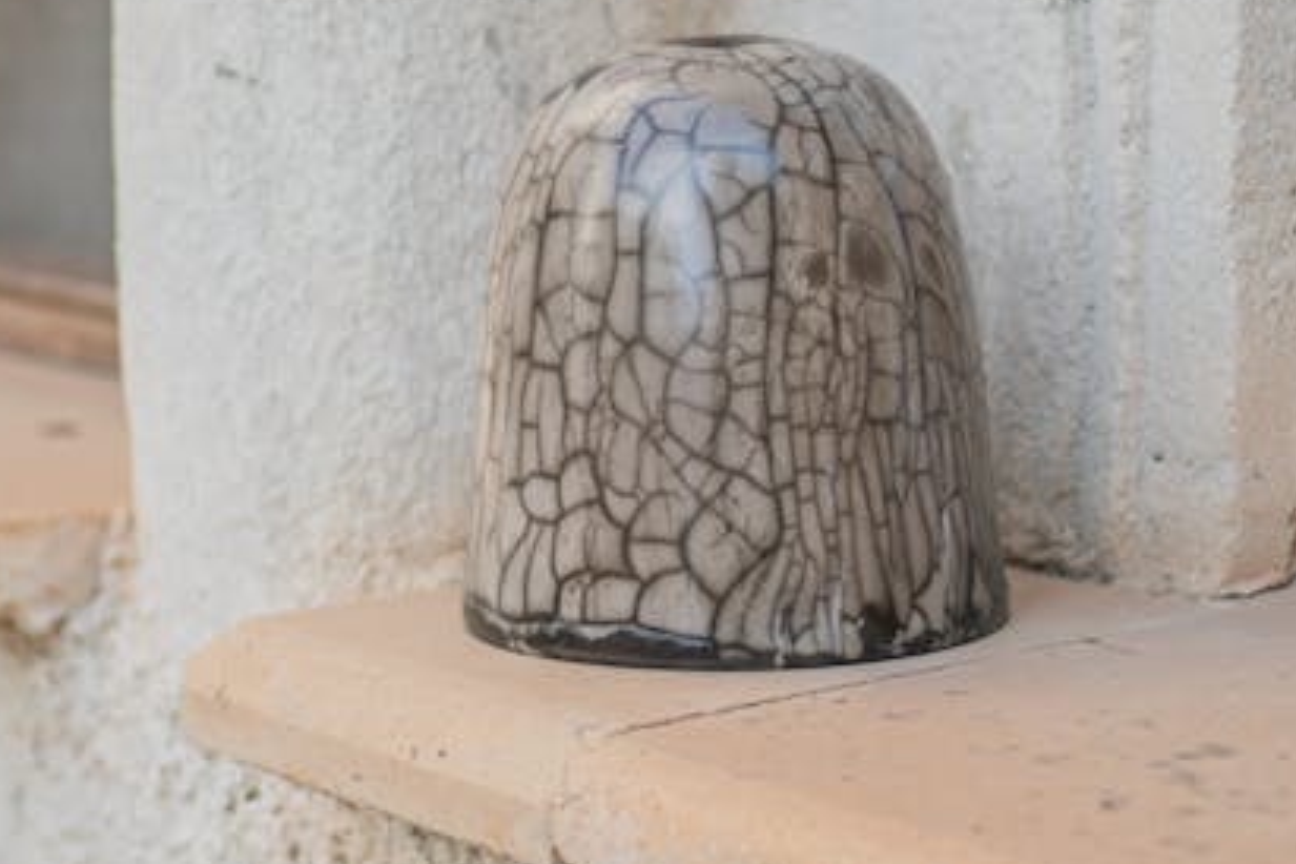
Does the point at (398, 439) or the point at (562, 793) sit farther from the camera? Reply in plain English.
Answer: The point at (398, 439) is further away.
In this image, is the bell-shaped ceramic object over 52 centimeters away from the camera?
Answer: Yep
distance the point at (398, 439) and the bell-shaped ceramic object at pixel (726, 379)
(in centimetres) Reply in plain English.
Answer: Around 20.0 centimeters, point to point.
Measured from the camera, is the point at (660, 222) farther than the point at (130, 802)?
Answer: Nope
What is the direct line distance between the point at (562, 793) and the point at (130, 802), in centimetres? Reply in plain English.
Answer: My estimate is 32.4 centimeters.
